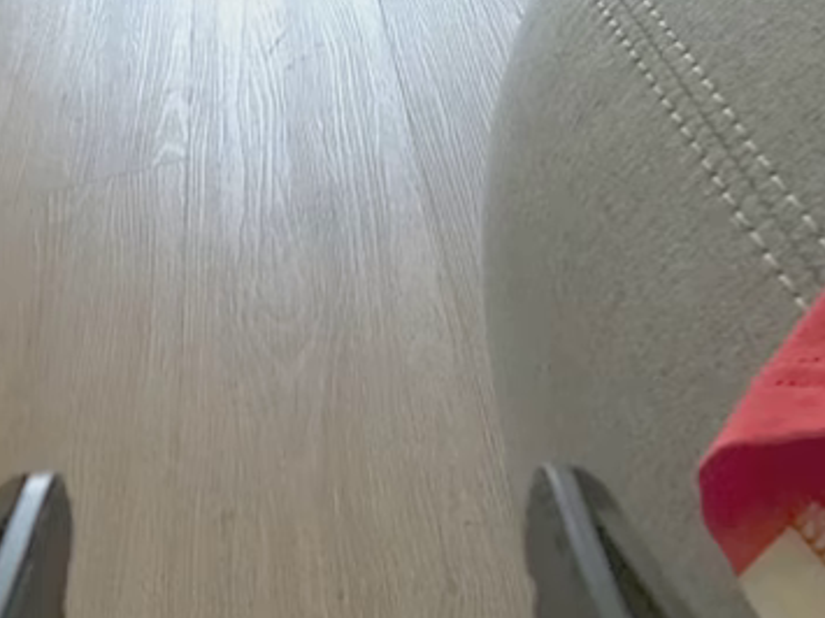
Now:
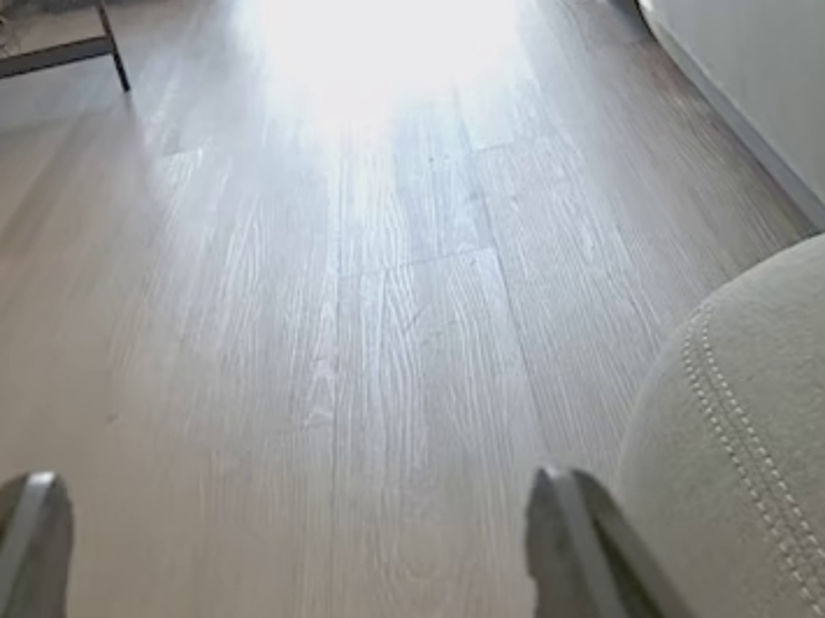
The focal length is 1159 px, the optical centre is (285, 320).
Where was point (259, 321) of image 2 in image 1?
[101, 50]
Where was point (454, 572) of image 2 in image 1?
[313, 303]
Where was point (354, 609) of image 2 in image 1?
[203, 349]
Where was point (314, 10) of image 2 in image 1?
out of view
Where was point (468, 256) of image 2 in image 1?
out of view
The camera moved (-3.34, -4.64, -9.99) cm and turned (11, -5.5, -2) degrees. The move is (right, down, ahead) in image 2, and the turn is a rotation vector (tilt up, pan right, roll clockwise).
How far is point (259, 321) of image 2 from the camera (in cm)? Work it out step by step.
In image 1: (101, 50)
Lens distortion: small
Without the rotation = (101, 50) rotated by (-11, 5.5, 2) degrees = (223, 275)
Disparity in y = 275 - 321 = -46 px
Pixels from centre = 275 - 320 = -45 px
Depth = (focal length * move down - pixels from centre * move ahead) / disparity = (1159 * (-4.64) - (-45) * (-9.99)) / (-46) = (-5377.76 - 449.55) / (-46) = -5827.31 / (-46) = 126.7 cm
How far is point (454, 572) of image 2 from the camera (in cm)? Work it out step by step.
In image 1: (313, 303)
Lens distortion: small
Without the rotation = (313, 303) rotated by (-11, 5.5, 2) degrees = (423, 532)
Disparity in y = 532 - 572 = -40 px
Pixels from centre = 532 - 320 = 212 px
Depth = (focal length * move down - pixels from centre * move ahead) / disparity = (1159 * (-4.64) - 212 * (-9.99)) / (-40) = (-5377.76 - (-2117.88)) / (-40) = -3259.88 / (-40) = 81.5 cm
